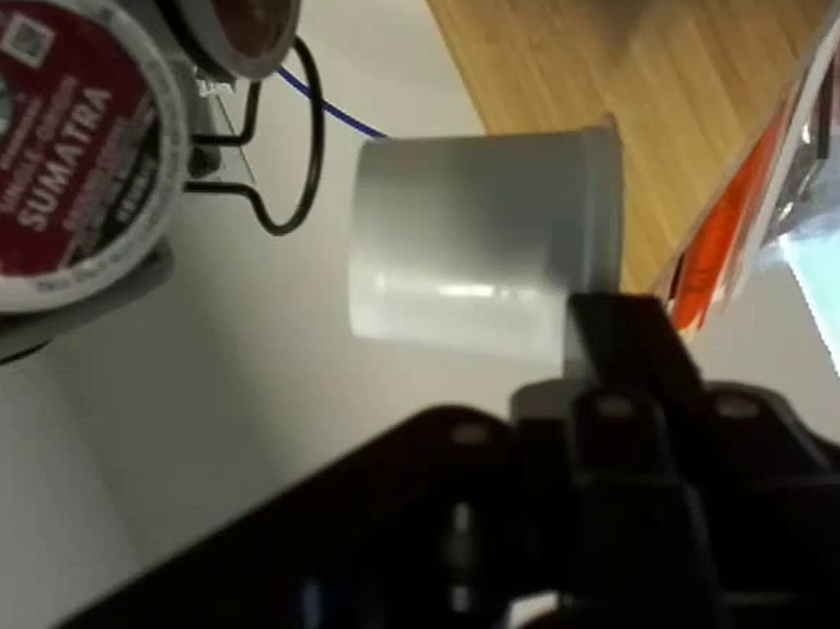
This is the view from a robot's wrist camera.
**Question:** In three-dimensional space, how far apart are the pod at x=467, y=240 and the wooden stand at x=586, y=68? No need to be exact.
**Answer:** The straight-line distance between the pod at x=467, y=240 and the wooden stand at x=586, y=68 is 0.13 m.

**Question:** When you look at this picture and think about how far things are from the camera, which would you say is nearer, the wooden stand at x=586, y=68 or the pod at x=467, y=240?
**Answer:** Of the pod at x=467, y=240 and the wooden stand at x=586, y=68, the one nearer the lens is the pod.

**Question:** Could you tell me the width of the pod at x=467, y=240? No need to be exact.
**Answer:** The real width of the pod at x=467, y=240 is roughly 0.05 m.

